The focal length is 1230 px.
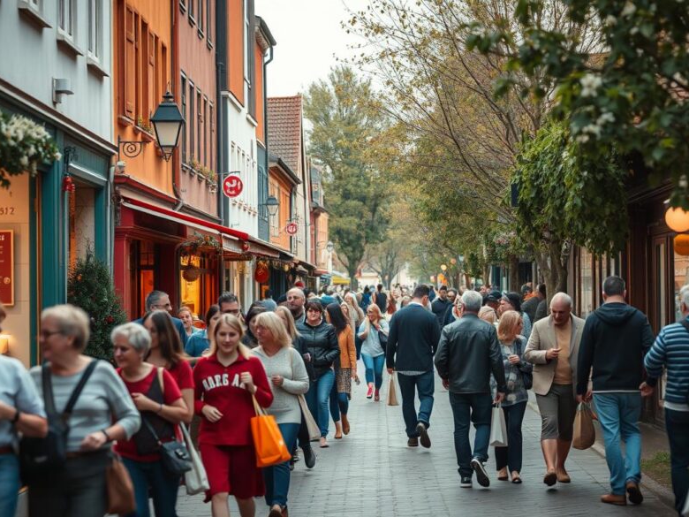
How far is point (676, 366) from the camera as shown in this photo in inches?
369

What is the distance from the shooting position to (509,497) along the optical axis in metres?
11.2

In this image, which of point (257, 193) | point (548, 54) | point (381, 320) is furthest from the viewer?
point (257, 193)

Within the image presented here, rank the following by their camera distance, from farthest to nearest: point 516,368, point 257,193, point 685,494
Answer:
point 257,193, point 516,368, point 685,494

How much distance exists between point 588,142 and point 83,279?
794 cm

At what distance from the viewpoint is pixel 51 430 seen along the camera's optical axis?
20.4 feet

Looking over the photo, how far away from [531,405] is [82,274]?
9.20m

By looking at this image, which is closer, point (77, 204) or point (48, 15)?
point (48, 15)

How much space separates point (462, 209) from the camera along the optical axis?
3371 centimetres

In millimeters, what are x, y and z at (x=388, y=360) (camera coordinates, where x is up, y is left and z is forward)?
(-1286, -553, 15560)

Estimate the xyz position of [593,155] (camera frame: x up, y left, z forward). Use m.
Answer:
(0.65, -1.55, 7.68)

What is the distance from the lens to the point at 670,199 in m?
7.44

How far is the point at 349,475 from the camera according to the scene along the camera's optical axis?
1274 cm

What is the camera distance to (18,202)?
12.7 metres

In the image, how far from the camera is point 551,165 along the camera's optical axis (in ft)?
55.7

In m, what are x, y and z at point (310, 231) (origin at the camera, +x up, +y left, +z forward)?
(1.64, 2.04, 73.63)

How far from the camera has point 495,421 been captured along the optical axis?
472 inches

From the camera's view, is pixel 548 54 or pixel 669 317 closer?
pixel 548 54

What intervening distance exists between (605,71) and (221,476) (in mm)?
3817

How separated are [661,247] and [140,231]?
7.59 meters

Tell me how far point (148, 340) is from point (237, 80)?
1103 inches

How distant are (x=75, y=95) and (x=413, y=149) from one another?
14.7 meters

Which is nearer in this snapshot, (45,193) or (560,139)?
(45,193)
